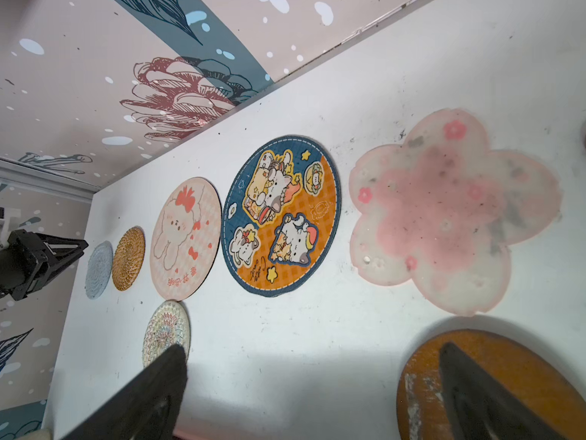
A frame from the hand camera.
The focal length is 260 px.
Is the pink flower-shaped coaster near 450,222 located at the right of the gripper, in this picture? Write 1 for yes and 0 for no.
1
how far is the pink flower-shaped coaster near 450,222 in front of gripper along the direction its pointing
About 11.6 cm.
